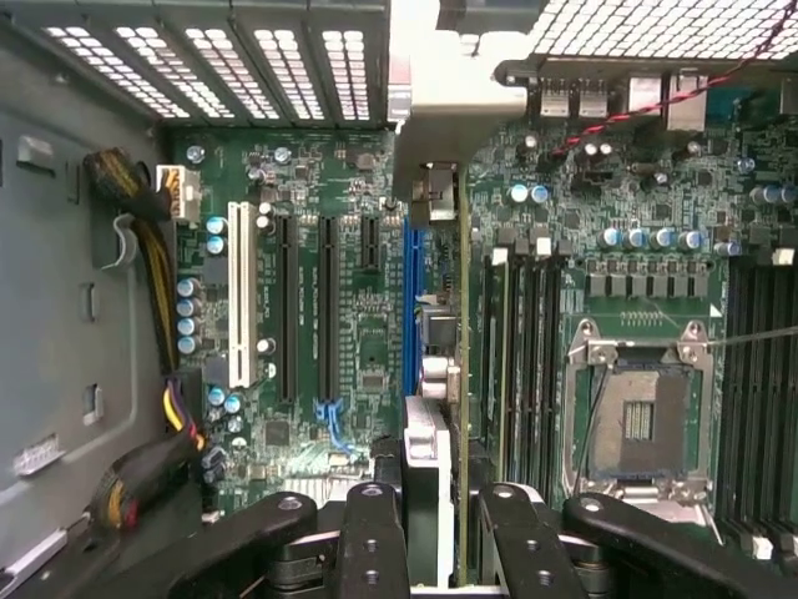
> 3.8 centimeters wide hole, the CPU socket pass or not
No
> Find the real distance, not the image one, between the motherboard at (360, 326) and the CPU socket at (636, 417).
Roughly 14.7 centimeters
